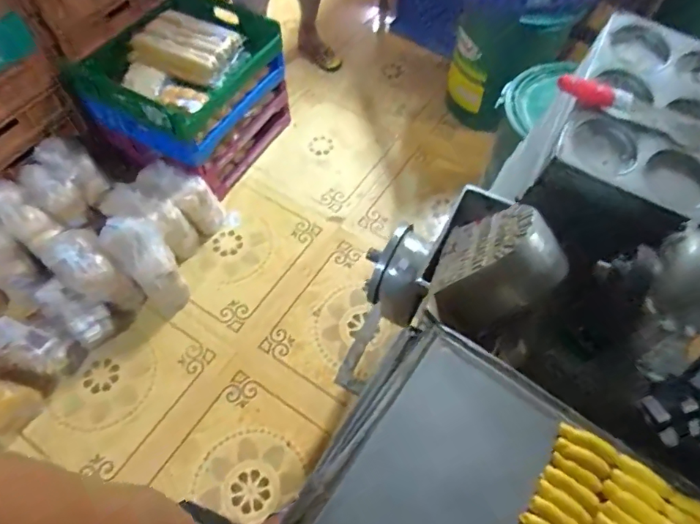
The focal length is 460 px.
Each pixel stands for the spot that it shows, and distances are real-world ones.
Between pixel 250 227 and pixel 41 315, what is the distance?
2.300ft

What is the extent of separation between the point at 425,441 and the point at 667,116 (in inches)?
23.97

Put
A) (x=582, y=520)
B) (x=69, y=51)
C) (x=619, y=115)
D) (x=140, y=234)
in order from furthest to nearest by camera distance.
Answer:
(x=69, y=51), (x=140, y=234), (x=619, y=115), (x=582, y=520)

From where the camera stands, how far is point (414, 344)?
648 millimetres

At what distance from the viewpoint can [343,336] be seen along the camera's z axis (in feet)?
4.876

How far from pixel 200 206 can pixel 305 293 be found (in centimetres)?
44.9

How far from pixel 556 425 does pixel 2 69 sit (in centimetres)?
161.9

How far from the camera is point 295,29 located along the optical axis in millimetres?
2019

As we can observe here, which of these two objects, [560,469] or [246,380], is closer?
[560,469]

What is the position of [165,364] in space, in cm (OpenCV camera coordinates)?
(-56.5, 31.4, 142.5)

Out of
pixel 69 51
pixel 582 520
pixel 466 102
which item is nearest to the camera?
pixel 582 520

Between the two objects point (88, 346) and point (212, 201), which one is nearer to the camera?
point (88, 346)

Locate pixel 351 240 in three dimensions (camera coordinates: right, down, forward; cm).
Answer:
(0.4, -7.7, 166.2)

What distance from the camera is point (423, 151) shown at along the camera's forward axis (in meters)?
1.801

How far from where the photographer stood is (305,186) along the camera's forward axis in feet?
6.283

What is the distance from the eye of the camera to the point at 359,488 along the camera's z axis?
24.81 inches

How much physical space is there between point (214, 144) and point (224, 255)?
1.279 ft

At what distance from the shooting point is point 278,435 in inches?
52.94

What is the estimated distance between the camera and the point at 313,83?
6.601ft

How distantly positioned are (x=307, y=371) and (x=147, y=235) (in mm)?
627

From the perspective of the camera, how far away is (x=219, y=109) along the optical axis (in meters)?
1.515

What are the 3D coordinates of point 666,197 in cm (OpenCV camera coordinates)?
(46.5, -9.5, 68.1)
